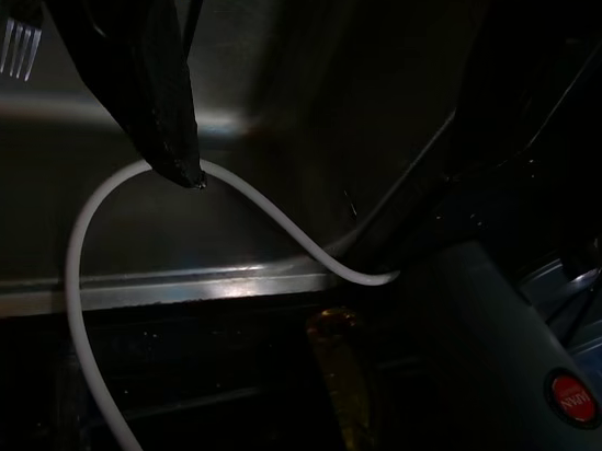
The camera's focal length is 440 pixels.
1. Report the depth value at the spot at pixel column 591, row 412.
Roughly 34.6 cm
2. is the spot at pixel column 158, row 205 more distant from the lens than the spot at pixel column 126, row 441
Yes
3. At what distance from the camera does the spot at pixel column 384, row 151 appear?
Roughly 38.8 cm
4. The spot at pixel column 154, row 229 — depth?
Roughly 38.2 cm
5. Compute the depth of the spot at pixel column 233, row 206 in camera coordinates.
Roughly 42.9 cm
